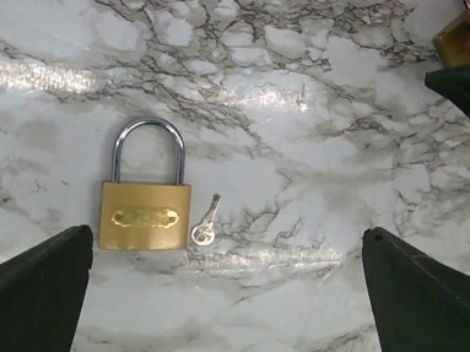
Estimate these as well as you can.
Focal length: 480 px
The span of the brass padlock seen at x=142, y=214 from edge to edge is 0.063 meters.
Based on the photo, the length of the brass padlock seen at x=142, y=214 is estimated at 0.098 meters.
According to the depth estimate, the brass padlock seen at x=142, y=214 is 0.356 meters from the camera.
